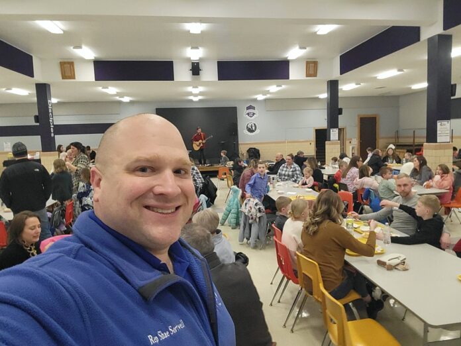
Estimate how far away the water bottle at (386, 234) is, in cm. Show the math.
Endpoints: (386, 222), (386, 244)
Real size ≈ 20.7 cm
Apparent size = 244 − 222 = 22 px
Focal length ≈ 310 px
Depth = focal length × real size ÷ apparent size = 310 × 20.7 ÷ 22 = 291.7 cm
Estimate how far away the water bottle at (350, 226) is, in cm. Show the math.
Endpoints: (350, 216), (350, 233)
Real size ≈ 18.6 cm
Apparent size = 233 − 216 = 17 px
Depth = focal length × real size ÷ apparent size = 310 × 18.6 ÷ 17 = 339.2 cm
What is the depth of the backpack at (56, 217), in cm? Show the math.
Endpoints: (58, 203), (57, 228)
Real size ≈ 36.6 cm
Apparent size = √((58 − 57)² + (228 − 203)²) = 25 px
Depth = focal length × real size ÷ apparent size = 310 × 36.6 ÷ 25 = 453.8 cm
